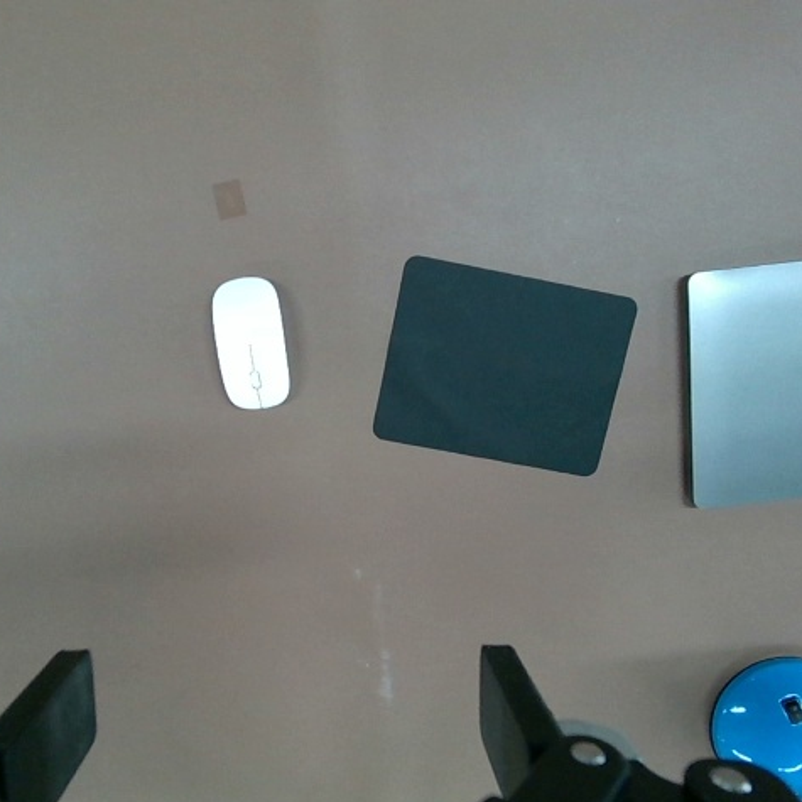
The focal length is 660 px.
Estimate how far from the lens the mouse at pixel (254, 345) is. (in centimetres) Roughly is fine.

57 centimetres

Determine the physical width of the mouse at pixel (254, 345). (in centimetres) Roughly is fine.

6 centimetres

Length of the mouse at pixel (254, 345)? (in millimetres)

115 millimetres

